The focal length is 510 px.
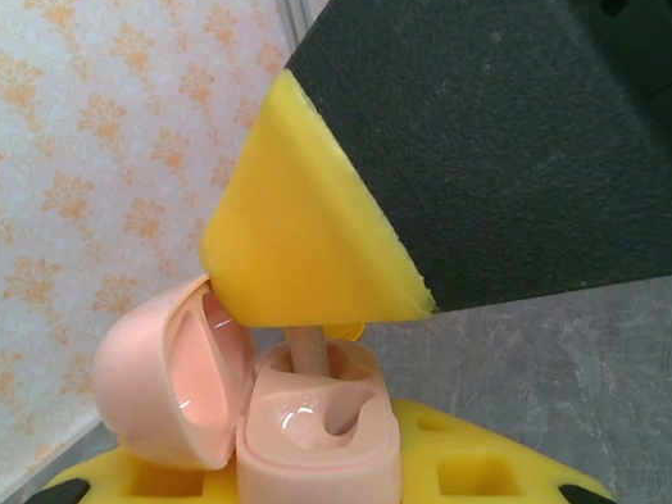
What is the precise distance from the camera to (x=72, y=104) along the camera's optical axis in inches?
20.36

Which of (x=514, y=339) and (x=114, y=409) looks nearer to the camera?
(x=114, y=409)

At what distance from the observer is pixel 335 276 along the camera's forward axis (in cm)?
6.5

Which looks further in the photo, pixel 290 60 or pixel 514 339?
pixel 514 339

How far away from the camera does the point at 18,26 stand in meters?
0.470

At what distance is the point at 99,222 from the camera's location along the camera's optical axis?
552 millimetres

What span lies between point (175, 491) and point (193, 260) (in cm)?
61.4

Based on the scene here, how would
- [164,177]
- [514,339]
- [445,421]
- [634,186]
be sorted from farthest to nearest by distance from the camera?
1. [164,177]
2. [514,339]
3. [445,421]
4. [634,186]

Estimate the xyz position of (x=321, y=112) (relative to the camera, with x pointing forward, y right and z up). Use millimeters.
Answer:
(59, -2, 17)

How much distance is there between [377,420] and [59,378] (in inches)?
22.33

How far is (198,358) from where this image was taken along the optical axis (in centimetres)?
6.6

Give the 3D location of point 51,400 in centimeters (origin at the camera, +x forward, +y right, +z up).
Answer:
(52.4, -30.2, -15.8)

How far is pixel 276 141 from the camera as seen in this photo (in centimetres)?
6.3

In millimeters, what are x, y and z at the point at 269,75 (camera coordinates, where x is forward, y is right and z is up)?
(740, -98, 263)

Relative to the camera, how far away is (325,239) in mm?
64

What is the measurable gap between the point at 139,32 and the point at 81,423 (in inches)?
17.68

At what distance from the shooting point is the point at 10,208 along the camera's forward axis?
479mm

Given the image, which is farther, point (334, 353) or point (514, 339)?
point (514, 339)

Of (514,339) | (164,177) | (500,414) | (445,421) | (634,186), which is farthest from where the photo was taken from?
(164,177)

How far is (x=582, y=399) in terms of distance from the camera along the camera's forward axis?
0.414 m

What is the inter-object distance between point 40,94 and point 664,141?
571 millimetres

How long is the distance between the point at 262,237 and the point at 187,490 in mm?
35

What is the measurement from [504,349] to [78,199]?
0.465 m
